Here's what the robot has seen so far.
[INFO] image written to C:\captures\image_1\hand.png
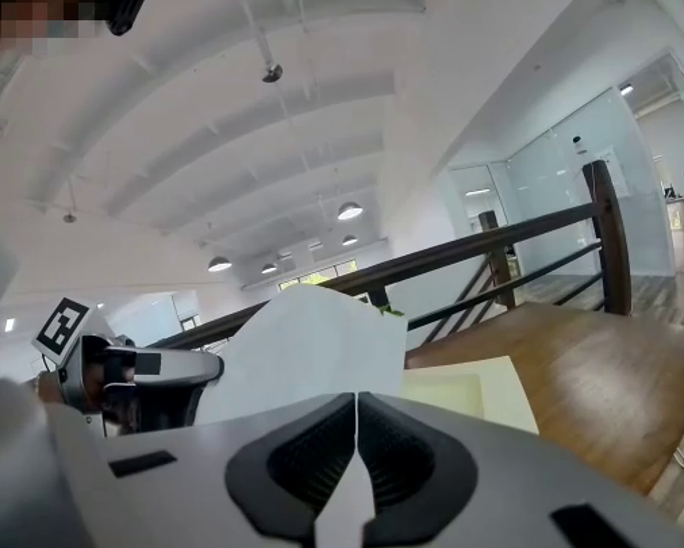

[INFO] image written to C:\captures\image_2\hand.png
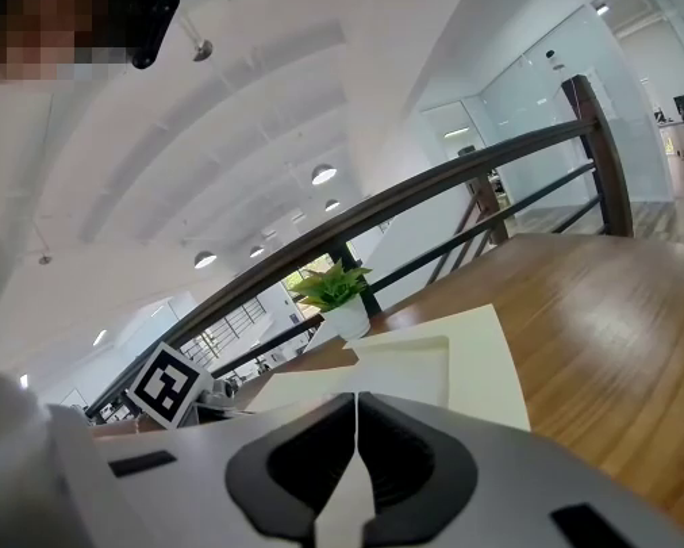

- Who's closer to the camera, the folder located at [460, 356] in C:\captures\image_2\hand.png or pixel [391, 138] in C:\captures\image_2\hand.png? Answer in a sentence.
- Between the folder located at [460, 356] in C:\captures\image_2\hand.png and pixel [391, 138] in C:\captures\image_2\hand.png, the one that comes first in depth is the folder located at [460, 356] in C:\captures\image_2\hand.png.
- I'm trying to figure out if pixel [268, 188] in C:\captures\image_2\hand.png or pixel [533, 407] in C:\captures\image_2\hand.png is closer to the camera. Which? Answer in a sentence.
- Pixel [268, 188] in C:\captures\image_2\hand.png and pixel [533, 407] in C:\captures\image_2\hand.png differ in depth, and the closer of them is pixel [533, 407] in C:\captures\image_2\hand.png.
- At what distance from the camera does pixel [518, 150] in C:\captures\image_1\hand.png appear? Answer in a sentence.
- The camera is separated from pixel [518, 150] in C:\captures\image_1\hand.png by 2.6 m.
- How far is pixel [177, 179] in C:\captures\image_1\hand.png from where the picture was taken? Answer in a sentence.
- The depth at pixel [177, 179] in C:\captures\image_1\hand.png is 3.0 m.
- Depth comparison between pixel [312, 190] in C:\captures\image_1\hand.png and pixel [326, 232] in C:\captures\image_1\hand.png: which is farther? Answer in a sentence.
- Of pixel [312, 190] in C:\captures\image_1\hand.png and pixel [326, 232] in C:\captures\image_1\hand.png, the one farther from the camera is pixel [326, 232] in C:\captures\image_1\hand.png.
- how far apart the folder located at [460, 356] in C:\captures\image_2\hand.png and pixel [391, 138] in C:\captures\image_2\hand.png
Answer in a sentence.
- The distance of the folder located at [460, 356] in C:\captures\image_2\hand.png from pixel [391, 138] in C:\captures\image_2\hand.png is about 4.1 m.
